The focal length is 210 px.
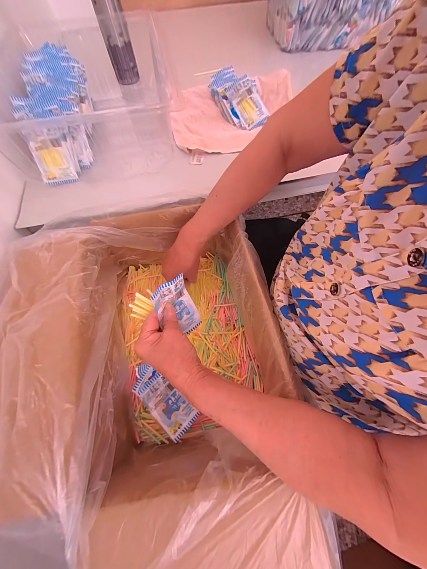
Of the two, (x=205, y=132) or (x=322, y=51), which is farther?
(x=322, y=51)

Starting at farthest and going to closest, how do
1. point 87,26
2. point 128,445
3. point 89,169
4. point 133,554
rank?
point 87,26
point 89,169
point 128,445
point 133,554

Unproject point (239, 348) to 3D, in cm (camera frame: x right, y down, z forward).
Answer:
(5.4, 13.5, 43.2)

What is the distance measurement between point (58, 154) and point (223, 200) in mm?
362

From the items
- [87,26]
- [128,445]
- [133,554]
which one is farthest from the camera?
[87,26]

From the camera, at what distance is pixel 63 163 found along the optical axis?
1.384ft

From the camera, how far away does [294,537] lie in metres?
0.201

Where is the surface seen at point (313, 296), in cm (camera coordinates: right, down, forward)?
(12.1, 1.5, 25.0)

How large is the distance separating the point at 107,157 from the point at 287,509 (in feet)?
2.191

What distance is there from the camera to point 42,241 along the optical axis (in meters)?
0.310

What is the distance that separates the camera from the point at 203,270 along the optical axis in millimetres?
508

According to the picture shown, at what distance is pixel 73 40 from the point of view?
20.31 inches

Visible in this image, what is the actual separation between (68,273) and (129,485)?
0.276 m

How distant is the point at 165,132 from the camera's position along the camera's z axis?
0.500 metres

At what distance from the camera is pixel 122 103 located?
0.583 m

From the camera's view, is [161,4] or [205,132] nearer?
[205,132]

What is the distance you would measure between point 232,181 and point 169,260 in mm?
177

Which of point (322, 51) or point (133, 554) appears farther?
point (322, 51)

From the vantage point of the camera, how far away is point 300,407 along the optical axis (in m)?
0.222

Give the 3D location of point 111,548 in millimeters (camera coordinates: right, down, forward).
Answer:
(-94, 244, 191)

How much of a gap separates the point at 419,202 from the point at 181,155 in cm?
44.8

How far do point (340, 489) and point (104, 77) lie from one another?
958mm

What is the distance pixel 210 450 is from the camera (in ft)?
0.997
